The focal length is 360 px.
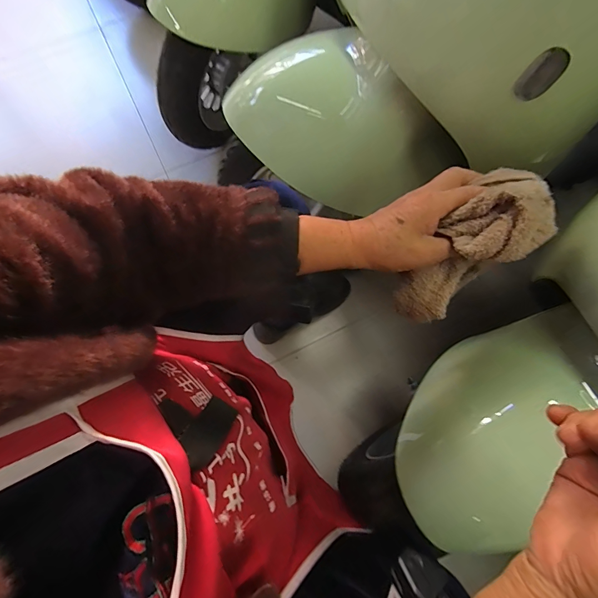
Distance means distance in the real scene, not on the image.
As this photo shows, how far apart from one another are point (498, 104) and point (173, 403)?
50.0 centimetres

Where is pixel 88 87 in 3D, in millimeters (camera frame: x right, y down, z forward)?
(-688, -691, 1180)

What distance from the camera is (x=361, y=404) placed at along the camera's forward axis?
1052 millimetres

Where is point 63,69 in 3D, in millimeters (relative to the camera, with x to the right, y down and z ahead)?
(-742, -721, 1135)

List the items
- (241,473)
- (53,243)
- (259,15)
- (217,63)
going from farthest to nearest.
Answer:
(217,63), (259,15), (241,473), (53,243)

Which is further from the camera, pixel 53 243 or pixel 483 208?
pixel 483 208

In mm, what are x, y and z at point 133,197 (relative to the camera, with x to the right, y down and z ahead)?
(-126, -77, 274)

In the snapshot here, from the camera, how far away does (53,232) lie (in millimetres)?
219

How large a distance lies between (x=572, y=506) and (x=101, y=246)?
13.47 inches

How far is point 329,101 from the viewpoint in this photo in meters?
0.545

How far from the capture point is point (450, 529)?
0.390 m

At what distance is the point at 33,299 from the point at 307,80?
49.0 cm

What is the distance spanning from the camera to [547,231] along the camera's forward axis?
0.971ft

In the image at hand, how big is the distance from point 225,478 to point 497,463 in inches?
11.26

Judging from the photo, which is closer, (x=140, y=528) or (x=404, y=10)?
(x=140, y=528)

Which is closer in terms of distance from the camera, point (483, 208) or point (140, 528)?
point (140, 528)

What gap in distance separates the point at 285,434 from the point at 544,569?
0.385 metres

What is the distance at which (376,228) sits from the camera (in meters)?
0.327

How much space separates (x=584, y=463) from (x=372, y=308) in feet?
2.161

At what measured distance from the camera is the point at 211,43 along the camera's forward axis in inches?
26.02

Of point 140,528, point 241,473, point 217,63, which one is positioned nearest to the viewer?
point 140,528

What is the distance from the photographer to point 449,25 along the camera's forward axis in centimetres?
42.7

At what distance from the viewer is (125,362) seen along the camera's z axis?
222mm
